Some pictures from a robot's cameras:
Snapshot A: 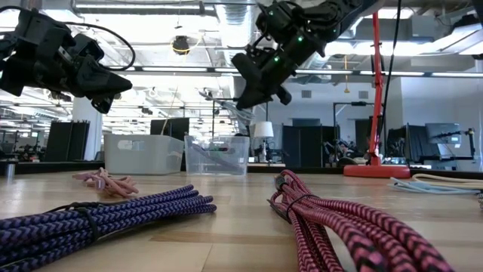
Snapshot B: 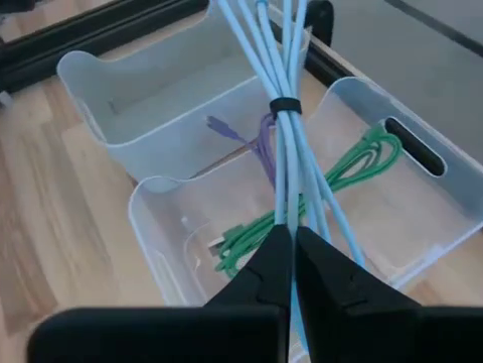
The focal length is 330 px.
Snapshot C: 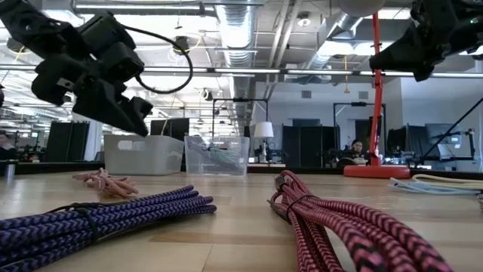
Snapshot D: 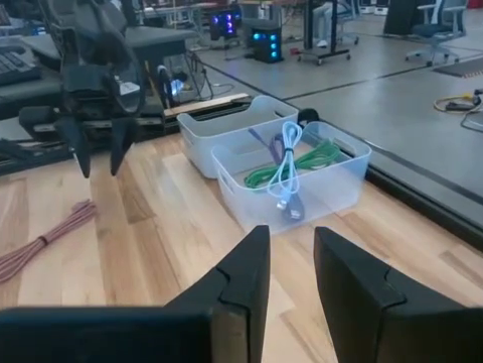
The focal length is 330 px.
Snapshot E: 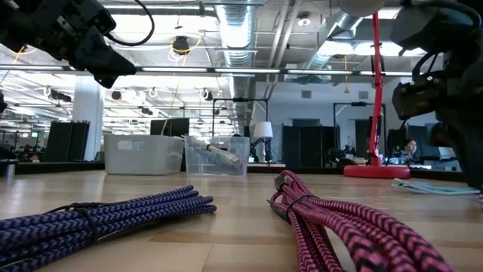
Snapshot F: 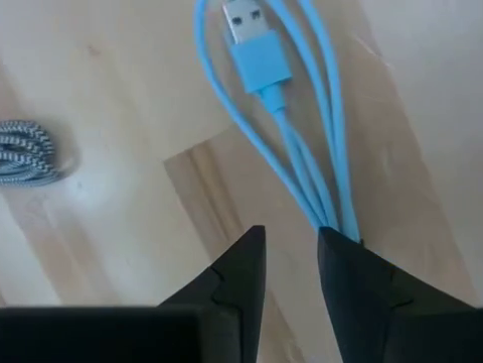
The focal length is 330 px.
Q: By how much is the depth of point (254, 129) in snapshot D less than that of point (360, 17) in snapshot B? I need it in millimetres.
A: 1333
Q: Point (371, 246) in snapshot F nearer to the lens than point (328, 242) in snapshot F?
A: no
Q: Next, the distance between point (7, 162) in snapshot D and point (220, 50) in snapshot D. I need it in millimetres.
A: 5524
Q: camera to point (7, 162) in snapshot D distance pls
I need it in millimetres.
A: 648
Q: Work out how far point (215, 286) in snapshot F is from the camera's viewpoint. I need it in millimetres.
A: 66
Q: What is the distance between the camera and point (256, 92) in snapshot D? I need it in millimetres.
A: 3807
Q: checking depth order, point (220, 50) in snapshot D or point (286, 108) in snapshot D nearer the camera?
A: point (286, 108) in snapshot D
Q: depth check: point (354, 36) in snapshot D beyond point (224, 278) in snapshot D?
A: yes
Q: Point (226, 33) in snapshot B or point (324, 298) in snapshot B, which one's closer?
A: point (324, 298) in snapshot B
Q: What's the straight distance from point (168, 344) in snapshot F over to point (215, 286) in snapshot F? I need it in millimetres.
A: 29
